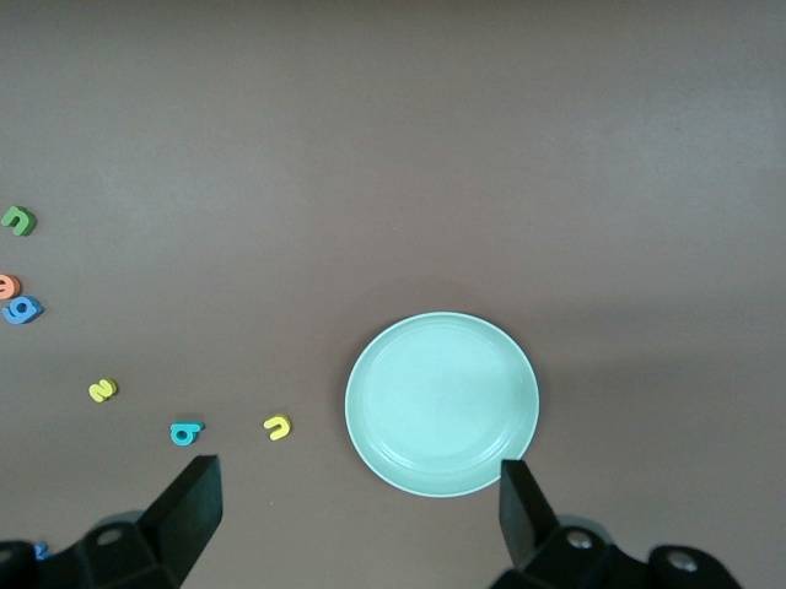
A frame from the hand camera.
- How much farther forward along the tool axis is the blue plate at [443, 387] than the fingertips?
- 33.2 cm
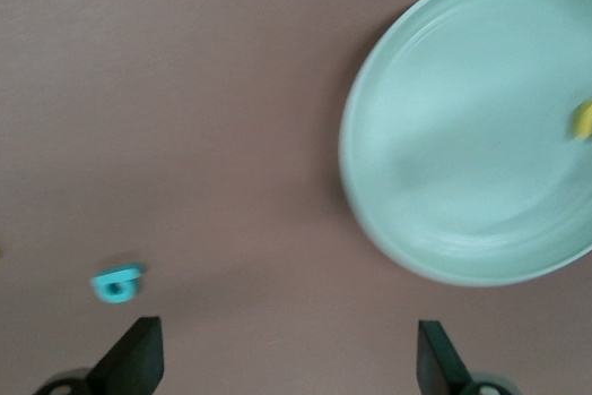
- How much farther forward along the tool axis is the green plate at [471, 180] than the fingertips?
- 12.9 cm
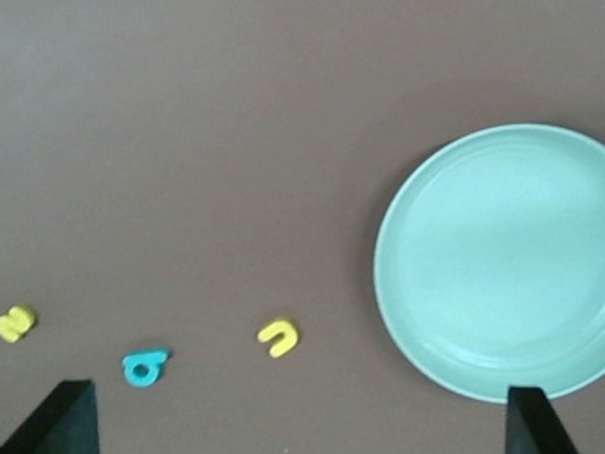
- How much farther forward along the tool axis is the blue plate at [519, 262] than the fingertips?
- 32.5 cm
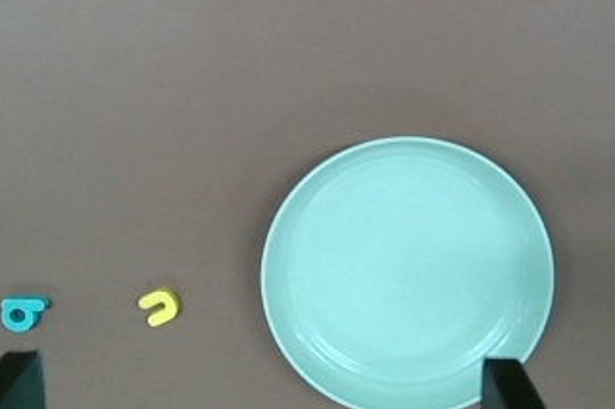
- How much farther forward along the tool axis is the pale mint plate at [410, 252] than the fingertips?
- 35.0 cm
